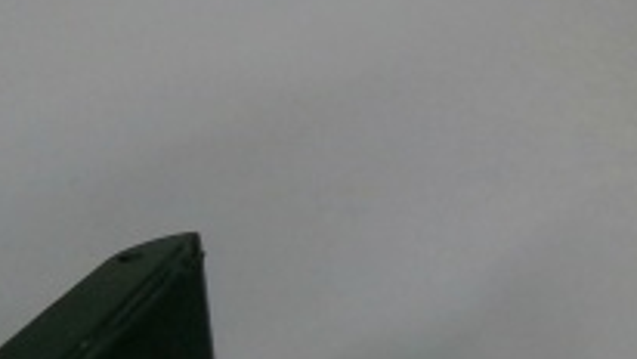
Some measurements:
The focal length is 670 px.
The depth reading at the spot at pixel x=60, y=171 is 16.9 centimeters.
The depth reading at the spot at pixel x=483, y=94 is 19.0 centimeters.
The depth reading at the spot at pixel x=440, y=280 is 15.2 centimeters.
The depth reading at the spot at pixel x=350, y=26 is 20.6 centimeters.
